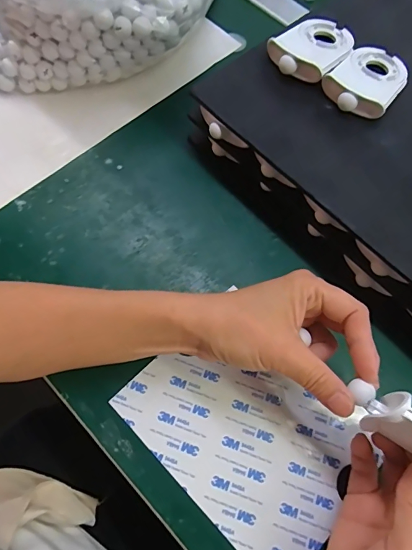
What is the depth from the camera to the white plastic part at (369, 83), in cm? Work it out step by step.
Edges: (341, 110), (395, 56)
True size across the view ≈ 6.8 cm
Apparent size = √((395 − 341)² + (110 − 56)²) = 76 px
Focal length ≈ 390 px
Depth = focal length × true size ÷ apparent size = 390 × 6.8 ÷ 76 = 34.9 cm
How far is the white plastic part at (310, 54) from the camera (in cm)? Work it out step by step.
Edges: (281, 72), (336, 23)
True size across the view ≈ 6.7 cm
Apparent size = √((336 − 281)² + (72 − 23)²) = 74 px
Depth = focal length × true size ÷ apparent size = 390 × 6.7 ÷ 74 = 35.3 cm
